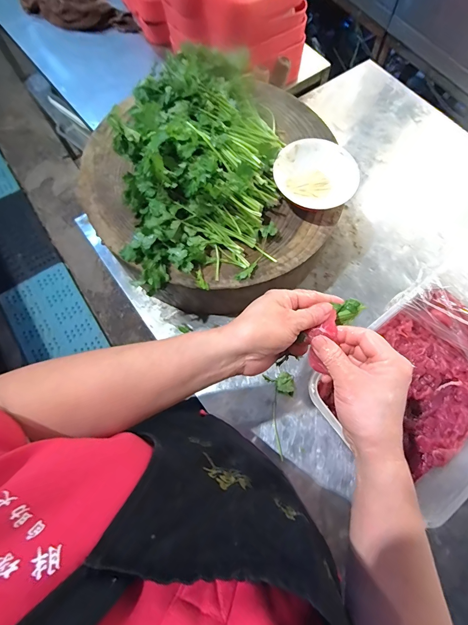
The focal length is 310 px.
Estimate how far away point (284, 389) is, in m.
0.47
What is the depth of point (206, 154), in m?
0.40
